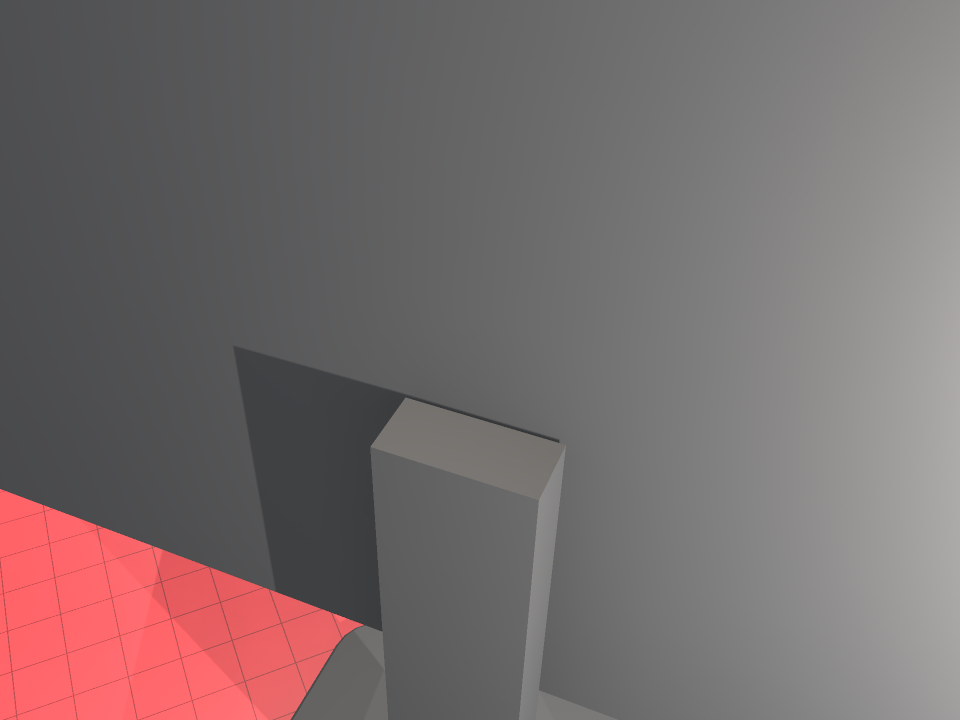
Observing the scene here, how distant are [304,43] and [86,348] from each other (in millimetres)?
176

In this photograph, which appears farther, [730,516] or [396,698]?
[396,698]

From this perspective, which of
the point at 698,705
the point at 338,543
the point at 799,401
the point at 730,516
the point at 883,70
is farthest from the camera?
the point at 338,543

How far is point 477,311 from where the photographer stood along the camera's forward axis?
0.287 meters

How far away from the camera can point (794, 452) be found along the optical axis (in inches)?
10.76

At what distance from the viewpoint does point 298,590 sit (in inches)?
16.48

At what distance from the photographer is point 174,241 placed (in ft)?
1.049

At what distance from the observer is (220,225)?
307mm

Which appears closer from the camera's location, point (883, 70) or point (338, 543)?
point (883, 70)

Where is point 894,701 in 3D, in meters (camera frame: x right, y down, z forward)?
(0.134, 0.110, 0.317)

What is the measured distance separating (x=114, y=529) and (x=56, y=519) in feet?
0.723

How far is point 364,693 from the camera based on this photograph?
0.536m

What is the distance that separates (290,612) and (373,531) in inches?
9.57

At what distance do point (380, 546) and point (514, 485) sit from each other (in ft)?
0.212

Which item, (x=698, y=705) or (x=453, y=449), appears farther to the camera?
(x=698, y=705)

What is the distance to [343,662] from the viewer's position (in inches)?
21.67

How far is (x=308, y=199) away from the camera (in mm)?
287

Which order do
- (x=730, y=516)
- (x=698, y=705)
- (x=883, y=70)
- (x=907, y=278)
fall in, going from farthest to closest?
(x=698, y=705), (x=730, y=516), (x=907, y=278), (x=883, y=70)

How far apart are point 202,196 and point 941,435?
22.2 centimetres

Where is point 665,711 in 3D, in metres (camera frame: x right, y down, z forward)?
(0.070, 0.132, 0.368)

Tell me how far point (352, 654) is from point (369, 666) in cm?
1.3

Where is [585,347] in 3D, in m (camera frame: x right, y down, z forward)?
(0.030, -0.004, 0.280)

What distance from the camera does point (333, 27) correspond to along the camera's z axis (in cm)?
25.0
